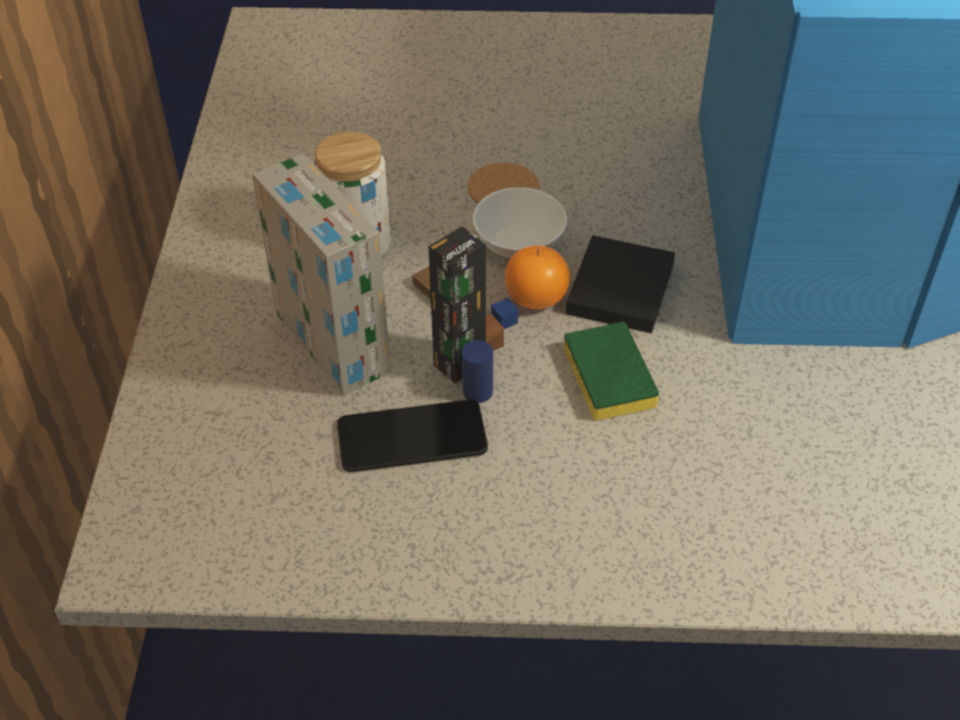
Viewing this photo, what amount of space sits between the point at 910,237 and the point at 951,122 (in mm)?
149

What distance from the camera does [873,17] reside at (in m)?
1.147

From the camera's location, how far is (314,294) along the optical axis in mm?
1345

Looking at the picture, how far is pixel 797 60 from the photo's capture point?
118.3cm

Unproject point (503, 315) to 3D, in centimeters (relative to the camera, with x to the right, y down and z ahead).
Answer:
(2.7, -5.1, 146.7)

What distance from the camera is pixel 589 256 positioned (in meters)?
1.535

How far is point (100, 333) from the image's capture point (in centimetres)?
180.9

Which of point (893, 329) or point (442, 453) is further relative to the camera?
point (893, 329)

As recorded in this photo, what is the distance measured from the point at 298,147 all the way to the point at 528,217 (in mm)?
341

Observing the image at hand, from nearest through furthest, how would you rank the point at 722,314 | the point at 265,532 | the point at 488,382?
the point at 265,532 → the point at 488,382 → the point at 722,314

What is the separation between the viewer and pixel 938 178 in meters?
1.280

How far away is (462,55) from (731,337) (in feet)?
2.126

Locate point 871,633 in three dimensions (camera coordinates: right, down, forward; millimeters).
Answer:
(373, 261, 1217)

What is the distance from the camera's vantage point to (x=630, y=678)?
2.010 meters

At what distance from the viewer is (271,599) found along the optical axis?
4.073 feet

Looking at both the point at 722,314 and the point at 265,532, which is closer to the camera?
the point at 265,532

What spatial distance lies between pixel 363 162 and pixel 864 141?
55.2cm
